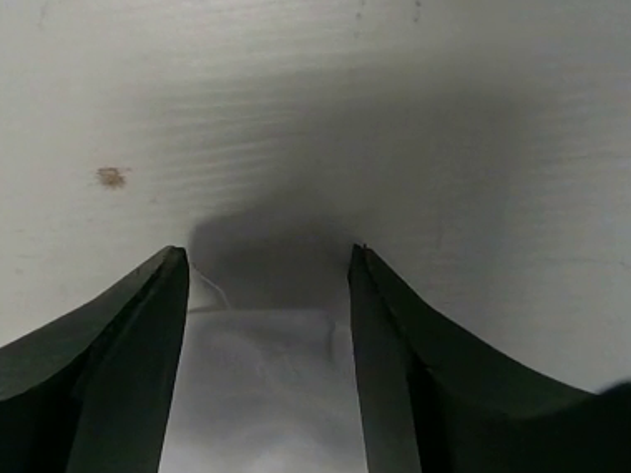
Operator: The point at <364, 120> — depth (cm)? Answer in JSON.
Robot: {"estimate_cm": 13.5}
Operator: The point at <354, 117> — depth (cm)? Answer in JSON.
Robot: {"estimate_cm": 13.4}
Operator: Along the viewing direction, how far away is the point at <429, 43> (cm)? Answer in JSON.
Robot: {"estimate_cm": 12.6}
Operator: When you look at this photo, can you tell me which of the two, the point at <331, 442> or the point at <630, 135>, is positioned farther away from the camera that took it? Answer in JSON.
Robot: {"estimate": "point at <331, 442>"}
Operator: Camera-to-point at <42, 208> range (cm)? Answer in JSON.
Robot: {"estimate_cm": 15.5}
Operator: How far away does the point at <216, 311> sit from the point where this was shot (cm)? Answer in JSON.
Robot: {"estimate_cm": 16.2}
